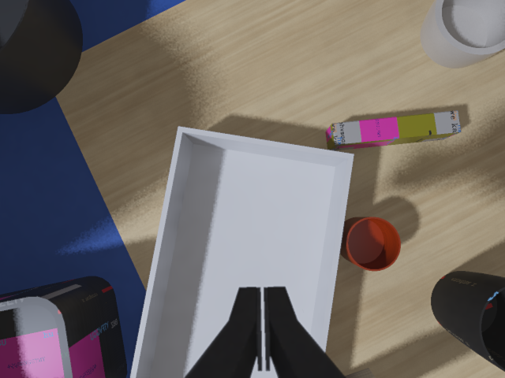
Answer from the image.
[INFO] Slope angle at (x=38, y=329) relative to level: 0 deg
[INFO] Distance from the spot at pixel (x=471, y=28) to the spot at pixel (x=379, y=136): 120 mm
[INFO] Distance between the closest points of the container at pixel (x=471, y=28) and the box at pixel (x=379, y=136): 38 mm
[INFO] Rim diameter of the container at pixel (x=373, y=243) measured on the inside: 32 mm
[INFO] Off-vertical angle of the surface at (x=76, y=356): 0 deg
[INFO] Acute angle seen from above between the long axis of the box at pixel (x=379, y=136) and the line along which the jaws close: 4 deg
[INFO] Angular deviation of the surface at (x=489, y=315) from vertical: 90 deg
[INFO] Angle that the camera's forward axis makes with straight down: 5 deg
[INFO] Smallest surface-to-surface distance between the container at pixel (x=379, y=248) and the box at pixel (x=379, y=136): 51 mm
